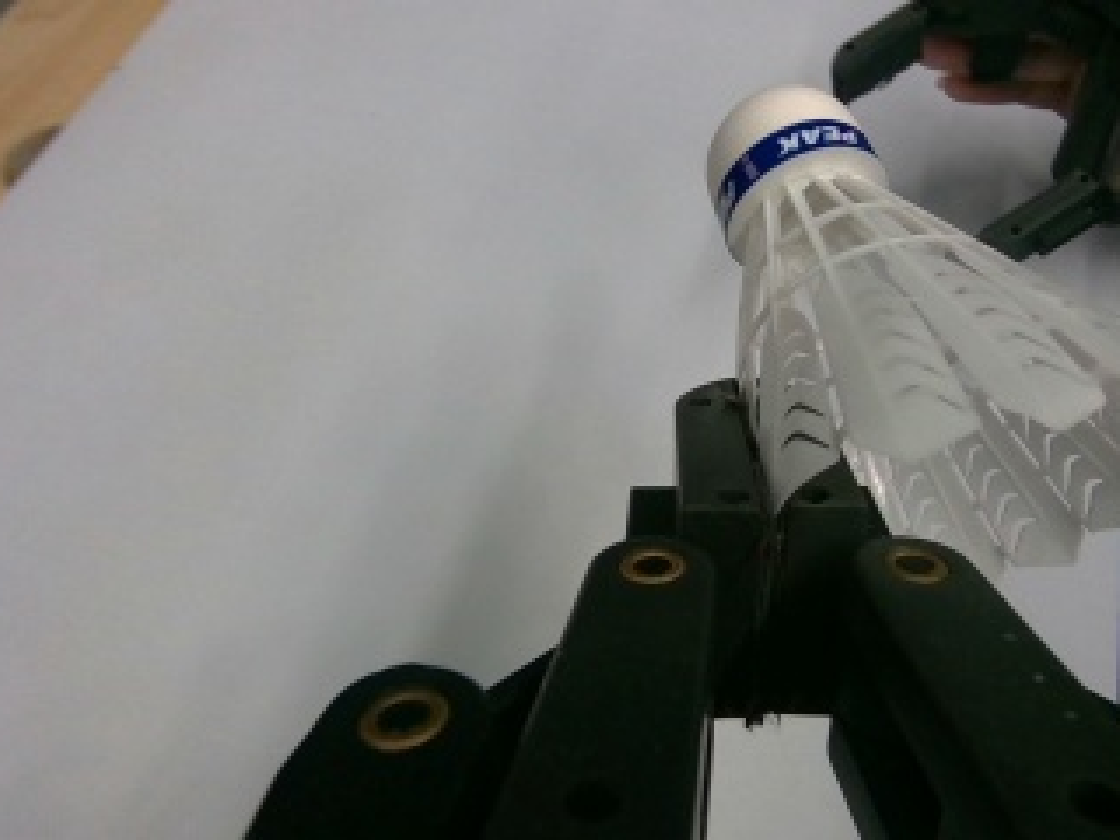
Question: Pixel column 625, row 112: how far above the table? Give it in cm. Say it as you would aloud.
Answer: Zero centimetres

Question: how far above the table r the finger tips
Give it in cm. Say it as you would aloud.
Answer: Seventeen centimetres

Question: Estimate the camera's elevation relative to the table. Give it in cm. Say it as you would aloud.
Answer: Twenty-eight centimetres

